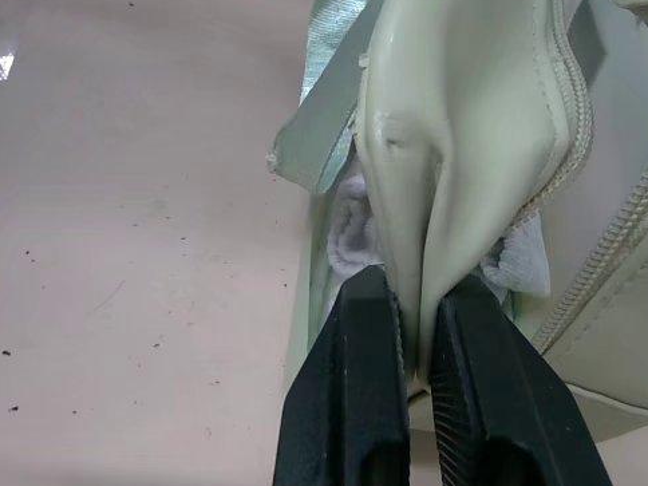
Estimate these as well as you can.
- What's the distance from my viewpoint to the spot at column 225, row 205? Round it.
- 22 cm.
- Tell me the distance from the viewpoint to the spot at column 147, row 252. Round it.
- 20 cm.
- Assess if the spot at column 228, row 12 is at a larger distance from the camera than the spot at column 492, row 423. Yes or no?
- Yes.
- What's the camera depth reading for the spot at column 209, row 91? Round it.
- 25 cm.
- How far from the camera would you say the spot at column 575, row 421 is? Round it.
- 6 cm.
